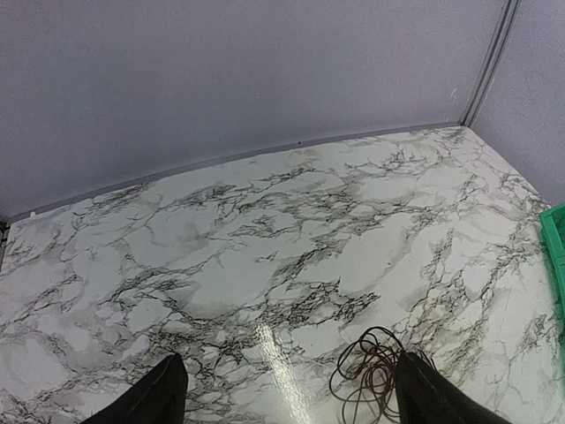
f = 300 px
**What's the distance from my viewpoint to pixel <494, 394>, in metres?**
0.27m

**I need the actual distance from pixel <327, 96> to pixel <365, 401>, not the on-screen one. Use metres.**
0.50m

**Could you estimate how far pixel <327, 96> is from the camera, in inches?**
21in

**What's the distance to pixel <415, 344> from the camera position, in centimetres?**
32cm

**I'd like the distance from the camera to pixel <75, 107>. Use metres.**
0.35m

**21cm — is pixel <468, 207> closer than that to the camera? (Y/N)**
N

